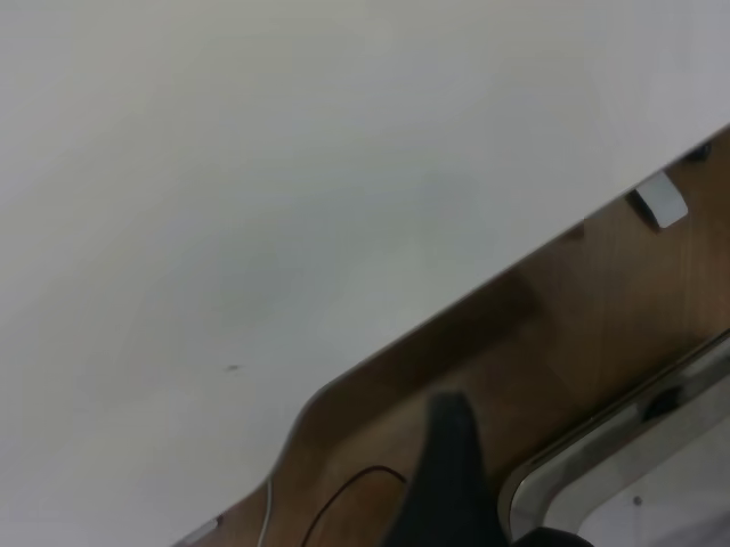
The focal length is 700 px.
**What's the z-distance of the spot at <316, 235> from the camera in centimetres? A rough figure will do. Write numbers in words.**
thirty-eight centimetres

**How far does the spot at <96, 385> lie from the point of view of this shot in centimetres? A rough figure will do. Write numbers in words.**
thirty-six centimetres

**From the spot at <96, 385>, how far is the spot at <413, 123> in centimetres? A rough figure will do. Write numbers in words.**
twenty-two centimetres

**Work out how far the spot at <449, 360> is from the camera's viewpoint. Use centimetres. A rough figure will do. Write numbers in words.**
one hundred twelve centimetres

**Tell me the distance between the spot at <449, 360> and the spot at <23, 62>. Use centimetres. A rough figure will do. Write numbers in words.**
eighty-two centimetres

